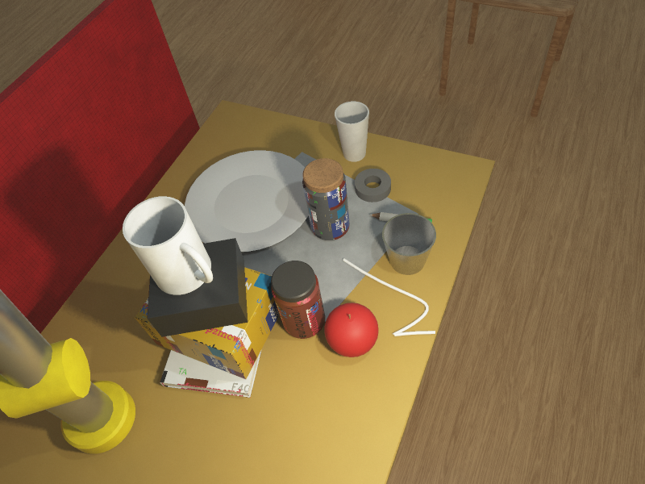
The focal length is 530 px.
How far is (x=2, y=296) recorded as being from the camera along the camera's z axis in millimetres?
570

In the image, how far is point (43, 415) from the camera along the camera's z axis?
0.823m

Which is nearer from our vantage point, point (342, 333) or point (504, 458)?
point (342, 333)

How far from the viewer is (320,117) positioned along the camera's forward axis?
7.328 ft

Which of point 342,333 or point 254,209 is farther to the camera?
point 254,209

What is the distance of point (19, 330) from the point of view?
590mm

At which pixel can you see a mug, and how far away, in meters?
(170, 254), 0.652 meters

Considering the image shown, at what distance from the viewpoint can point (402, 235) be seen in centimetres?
91.7

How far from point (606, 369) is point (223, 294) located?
1.256m

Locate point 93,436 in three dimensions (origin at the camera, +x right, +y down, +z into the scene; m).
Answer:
(-0.330, 0.279, 0.761)

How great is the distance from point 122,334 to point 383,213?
500 millimetres

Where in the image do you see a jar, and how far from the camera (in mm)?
(298, 298), 751 mm

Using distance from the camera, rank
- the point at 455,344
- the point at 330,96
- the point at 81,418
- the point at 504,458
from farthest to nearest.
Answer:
the point at 330,96 → the point at 455,344 → the point at 504,458 → the point at 81,418

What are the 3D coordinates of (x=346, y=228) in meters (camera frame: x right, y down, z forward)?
(0.043, -0.024, 0.952)

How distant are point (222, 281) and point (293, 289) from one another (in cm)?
10.0

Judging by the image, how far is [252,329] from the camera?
0.774m

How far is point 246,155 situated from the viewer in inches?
42.76

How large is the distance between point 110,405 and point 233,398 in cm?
17.8

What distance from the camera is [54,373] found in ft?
2.081

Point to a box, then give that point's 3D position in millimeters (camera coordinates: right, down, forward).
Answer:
[205,299], at (-158, 78, 715)
